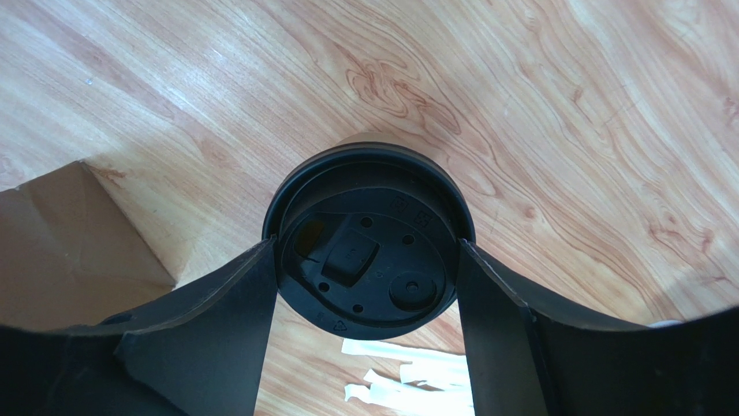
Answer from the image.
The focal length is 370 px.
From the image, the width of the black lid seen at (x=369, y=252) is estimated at 7.6 cm.
